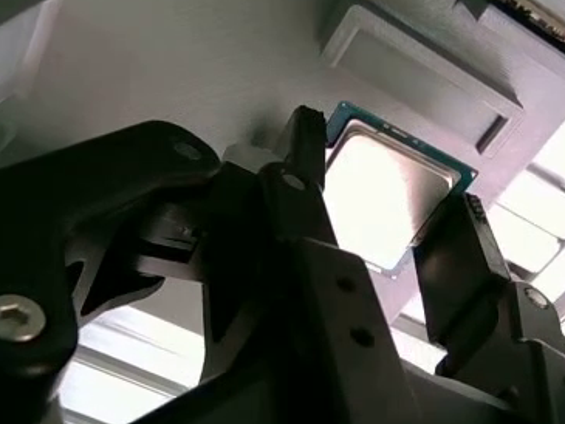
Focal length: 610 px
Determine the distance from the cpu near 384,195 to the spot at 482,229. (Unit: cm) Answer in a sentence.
A straight line from the cpu near 384,195 to the spot at 482,229 would be 2.4cm long.

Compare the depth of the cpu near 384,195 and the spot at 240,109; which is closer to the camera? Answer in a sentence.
In the comparison between the cpu near 384,195 and the spot at 240,109, the closer to the camera is the cpu near 384,195.

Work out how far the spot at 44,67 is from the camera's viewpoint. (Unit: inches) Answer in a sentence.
In this image, the depth of the spot at 44,67 is roughly 7.2in.

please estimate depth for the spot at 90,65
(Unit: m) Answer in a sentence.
The estimated depth of the spot at 90,65 from the camera is 0.181m.

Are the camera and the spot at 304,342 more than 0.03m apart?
yes

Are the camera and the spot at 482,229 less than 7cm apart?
no

